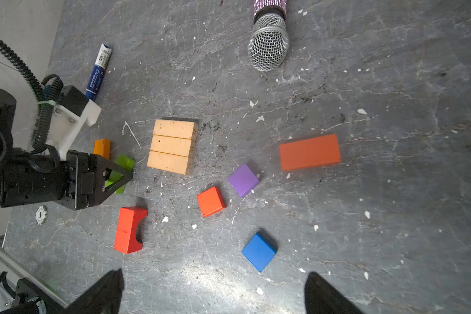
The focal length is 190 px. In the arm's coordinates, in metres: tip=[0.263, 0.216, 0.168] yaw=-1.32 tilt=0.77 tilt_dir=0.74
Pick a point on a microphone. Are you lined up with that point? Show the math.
Microphone: at (269, 39)
Spot straight below the gripper: (261, 239)
Error right in the image ≈ 0.026 m
Error up in the image ≈ 0.211 m
Image right, in the arm's axes = (cos(yaw), sin(yaw)) = (cos(-1.32), sin(-1.32)) = (0.248, -0.969)
Image up, in the arm's axes = (-sin(yaw), cos(yaw)) = (0.969, 0.248)
Move = error right * image right + error up * image up = 0.026 * (0.248, -0.969) + 0.211 * (0.969, 0.248) = (0.211, 0.027) m
Target = tip + move = (0.263, 0.216) + (0.211, 0.027) = (0.474, 0.243) m
Distance to move = sqrt(0.211^2 + 0.027^2) = 0.213 m
Lined up (within 0.02 m)? 0.213 >= 0.02, so no
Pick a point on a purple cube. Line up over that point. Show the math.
Purple cube: at (243, 179)
Spot straight below the gripper: (261, 239)
Error right in the image ≈ -0.020 m
Error up in the image ≈ 0.067 m
Image right, in the arm's axes = (cos(yaw), sin(yaw)) = (cos(-1.32), sin(-1.32)) = (0.248, -0.969)
Image up, in the arm's axes = (-sin(yaw), cos(yaw)) = (0.969, 0.248)
Move = error right * image right + error up * image up = -0.020 * (0.248, -0.969) + 0.067 * (0.969, 0.248) = (0.060, 0.036) m
Target = tip + move = (0.263, 0.216) + (0.060, 0.036) = (0.323, 0.252) m
Distance to move = sqrt(0.060^2 + 0.036^2) = 0.070 m
Lined up before moving (within 0.02 m)? 0.070 >= 0.02, so no
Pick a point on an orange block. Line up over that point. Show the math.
Orange block: at (314, 152)
Spot straight below the gripper: (261, 239)
Error right in the image ≈ 0.064 m
Error up in the image ≈ 0.091 m
Image right, in the arm's axes = (cos(yaw), sin(yaw)) = (cos(-1.32), sin(-1.32)) = (0.248, -0.969)
Image up, in the arm's axes = (-sin(yaw), cos(yaw)) = (0.969, 0.248)
Move = error right * image right + error up * image up = 0.064 * (0.248, -0.969) + 0.091 * (0.969, 0.248) = (0.104, -0.039) m
Target = tip + move = (0.263, 0.216) + (0.104, -0.039) = (0.367, 0.177) m
Distance to move = sqrt(0.104^2 + (-0.039)^2) = 0.111 m
Lined up before moving (within 0.02 m)? 0.111 >= 0.02, so no
